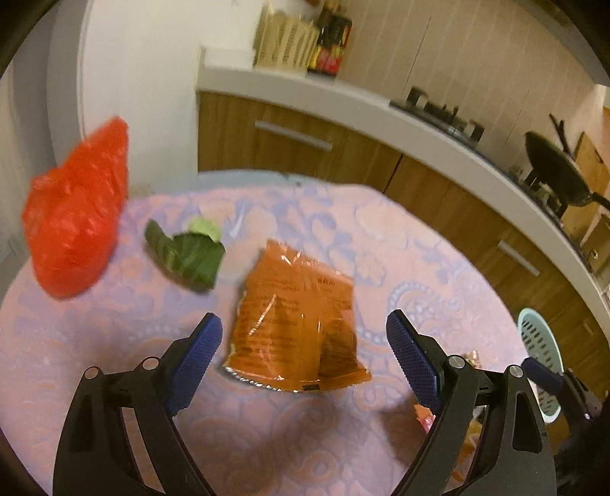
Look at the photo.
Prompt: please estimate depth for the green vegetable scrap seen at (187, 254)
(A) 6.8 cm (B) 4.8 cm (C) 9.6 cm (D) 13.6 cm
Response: (D)

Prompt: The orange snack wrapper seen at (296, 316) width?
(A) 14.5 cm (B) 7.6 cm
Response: (B)

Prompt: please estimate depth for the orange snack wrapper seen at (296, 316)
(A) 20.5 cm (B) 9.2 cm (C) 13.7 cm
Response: (C)

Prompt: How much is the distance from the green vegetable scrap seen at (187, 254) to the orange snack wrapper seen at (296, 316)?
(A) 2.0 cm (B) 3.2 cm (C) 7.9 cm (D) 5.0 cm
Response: (C)

